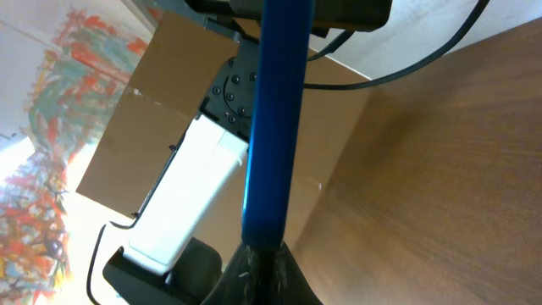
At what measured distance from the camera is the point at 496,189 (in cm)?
36.6

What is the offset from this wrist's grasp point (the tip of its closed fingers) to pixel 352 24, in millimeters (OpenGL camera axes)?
(39, 94, -32)

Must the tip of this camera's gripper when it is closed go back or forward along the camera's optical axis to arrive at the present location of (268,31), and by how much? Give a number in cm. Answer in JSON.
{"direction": "back", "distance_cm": 3.3}

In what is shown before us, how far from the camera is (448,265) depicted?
0.381 metres

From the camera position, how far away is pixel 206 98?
0.224 meters

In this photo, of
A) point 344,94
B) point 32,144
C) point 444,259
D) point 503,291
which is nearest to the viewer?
point 503,291

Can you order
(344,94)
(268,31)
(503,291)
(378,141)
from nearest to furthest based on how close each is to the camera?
(268,31) → (503,291) → (378,141) → (344,94)

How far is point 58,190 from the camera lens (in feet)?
6.173

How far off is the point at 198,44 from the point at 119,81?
1.202 meters

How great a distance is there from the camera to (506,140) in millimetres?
386

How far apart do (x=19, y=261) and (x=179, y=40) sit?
7.024 feet

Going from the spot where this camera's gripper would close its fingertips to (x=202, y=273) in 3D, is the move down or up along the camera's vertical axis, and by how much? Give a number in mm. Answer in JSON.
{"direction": "down", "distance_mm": 109}

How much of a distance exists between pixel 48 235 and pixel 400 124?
234.2 centimetres

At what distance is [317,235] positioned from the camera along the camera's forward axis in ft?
2.749

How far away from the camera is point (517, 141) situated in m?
0.368

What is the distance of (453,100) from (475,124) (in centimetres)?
9.8

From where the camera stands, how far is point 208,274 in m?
0.331

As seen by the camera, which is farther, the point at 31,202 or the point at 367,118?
the point at 31,202

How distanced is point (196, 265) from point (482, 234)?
368mm

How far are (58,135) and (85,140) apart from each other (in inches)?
7.24

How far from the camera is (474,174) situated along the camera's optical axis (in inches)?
16.09

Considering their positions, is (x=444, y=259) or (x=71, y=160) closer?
(x=444, y=259)

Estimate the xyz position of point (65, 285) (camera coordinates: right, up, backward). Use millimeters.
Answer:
(-1454, -957, -1950)

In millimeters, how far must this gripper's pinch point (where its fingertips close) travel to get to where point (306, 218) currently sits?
916

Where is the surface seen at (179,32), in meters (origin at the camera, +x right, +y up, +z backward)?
(-0.285, 0.383, -0.882)

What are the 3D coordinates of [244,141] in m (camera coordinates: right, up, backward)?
(-0.021, 0.009, -0.234)

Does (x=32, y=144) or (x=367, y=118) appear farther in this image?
(x=32, y=144)
